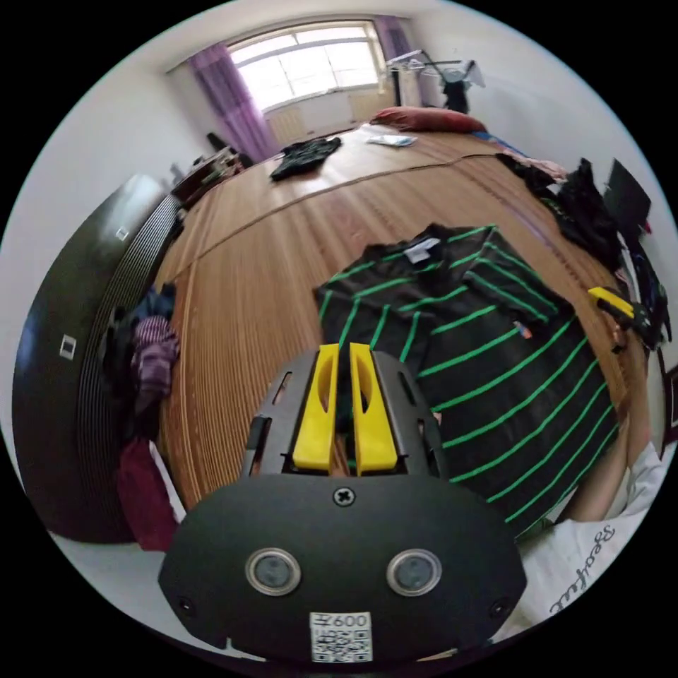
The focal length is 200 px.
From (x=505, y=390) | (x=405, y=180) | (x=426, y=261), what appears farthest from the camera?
(x=405, y=180)

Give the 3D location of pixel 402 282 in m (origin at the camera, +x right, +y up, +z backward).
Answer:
(0.157, 0.164, -0.489)

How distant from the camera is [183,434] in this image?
479 millimetres

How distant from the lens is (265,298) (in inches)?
22.88

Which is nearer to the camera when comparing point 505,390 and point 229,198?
point 505,390

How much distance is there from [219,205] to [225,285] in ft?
3.063

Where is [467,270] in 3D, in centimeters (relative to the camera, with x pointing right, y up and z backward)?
(34.8, 20.9, -46.7)

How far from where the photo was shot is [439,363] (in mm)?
401

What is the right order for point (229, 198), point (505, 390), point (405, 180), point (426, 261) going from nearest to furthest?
point (505, 390), point (426, 261), point (405, 180), point (229, 198)

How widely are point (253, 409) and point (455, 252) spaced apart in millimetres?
705

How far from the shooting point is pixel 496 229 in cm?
47.8

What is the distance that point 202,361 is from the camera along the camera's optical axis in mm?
557

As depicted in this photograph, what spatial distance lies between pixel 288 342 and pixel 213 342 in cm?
28.5

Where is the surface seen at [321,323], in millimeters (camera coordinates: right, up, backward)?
(-50, 55, -497)

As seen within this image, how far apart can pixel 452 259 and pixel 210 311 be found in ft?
2.673

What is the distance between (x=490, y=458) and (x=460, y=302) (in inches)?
14.41

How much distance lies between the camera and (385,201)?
62.9cm

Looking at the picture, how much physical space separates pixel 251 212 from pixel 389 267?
813 millimetres

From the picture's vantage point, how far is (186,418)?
0.497 m

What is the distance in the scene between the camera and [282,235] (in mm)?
677

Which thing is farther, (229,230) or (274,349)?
(229,230)

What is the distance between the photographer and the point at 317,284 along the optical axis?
552mm

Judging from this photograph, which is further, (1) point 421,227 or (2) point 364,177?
(2) point 364,177
